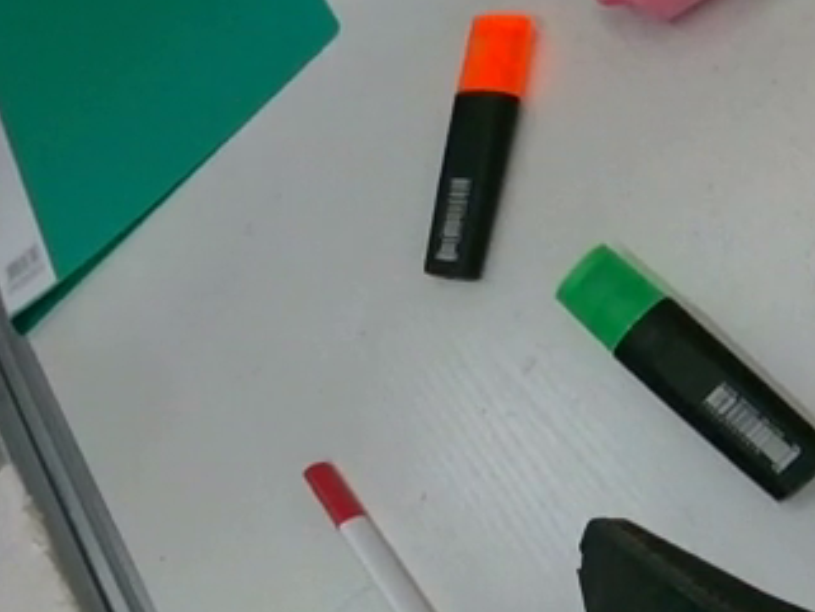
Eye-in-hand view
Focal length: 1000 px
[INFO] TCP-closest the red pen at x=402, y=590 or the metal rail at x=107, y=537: The red pen
